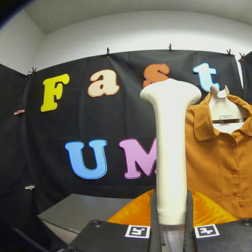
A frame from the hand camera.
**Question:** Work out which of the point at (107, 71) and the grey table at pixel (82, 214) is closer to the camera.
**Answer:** Should be the grey table at pixel (82, 214).

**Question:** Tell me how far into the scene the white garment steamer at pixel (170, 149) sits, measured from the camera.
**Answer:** Estimated at 12.6 cm.

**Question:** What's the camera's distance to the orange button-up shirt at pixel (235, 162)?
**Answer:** Depth: 33.0 cm.

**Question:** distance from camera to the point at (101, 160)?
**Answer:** I'd estimate 98.9 cm.

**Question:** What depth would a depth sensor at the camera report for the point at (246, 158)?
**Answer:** Estimated at 32.1 cm.

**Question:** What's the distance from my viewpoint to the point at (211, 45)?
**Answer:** Looks like 96.0 cm.

